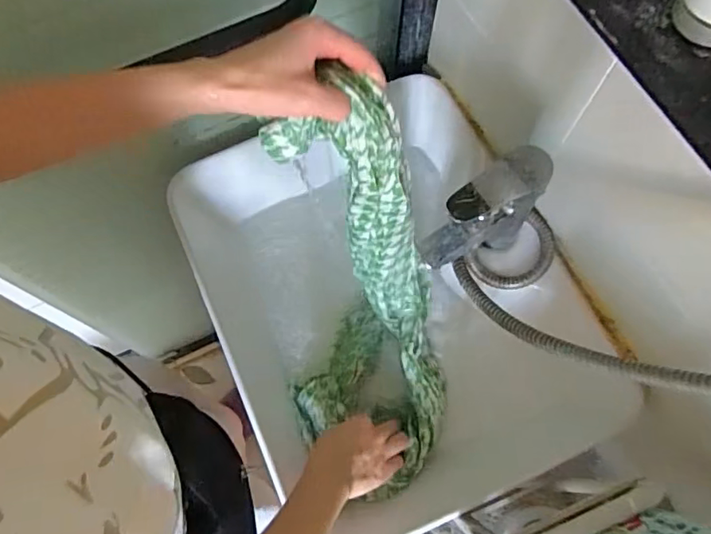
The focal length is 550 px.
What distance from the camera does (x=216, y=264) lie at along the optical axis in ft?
2.167

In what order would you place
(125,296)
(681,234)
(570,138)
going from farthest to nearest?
1. (125,296)
2. (570,138)
3. (681,234)

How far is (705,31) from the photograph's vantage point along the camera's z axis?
0.886 feet

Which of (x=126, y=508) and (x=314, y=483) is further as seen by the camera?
(x=314, y=483)

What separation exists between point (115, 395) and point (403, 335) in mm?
322

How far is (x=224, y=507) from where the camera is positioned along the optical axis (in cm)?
47.8

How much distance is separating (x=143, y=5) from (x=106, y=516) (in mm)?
388

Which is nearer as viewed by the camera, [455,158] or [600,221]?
[600,221]

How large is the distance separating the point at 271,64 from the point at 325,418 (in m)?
0.373

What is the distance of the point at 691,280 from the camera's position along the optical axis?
1.430 ft

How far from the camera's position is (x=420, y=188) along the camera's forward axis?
0.703 meters

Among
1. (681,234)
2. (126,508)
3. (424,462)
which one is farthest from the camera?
(424,462)

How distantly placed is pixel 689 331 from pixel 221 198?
0.479 m

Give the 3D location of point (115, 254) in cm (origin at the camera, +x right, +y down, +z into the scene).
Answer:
(-34.1, -1.7, 76.3)

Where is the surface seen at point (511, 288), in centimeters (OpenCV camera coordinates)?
(15.7, 2.2, 56.4)

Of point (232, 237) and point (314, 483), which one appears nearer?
point (314, 483)

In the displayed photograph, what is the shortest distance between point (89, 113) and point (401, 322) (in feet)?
1.257

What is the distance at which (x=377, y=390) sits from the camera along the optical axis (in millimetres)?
611

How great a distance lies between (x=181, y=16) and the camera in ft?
1.541

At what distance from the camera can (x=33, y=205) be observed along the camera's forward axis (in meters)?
0.690

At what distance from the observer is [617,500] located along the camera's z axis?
0.457 m

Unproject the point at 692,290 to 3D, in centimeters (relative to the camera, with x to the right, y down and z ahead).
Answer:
(25.9, 1.8, 43.9)

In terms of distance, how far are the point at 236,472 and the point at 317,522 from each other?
122 mm
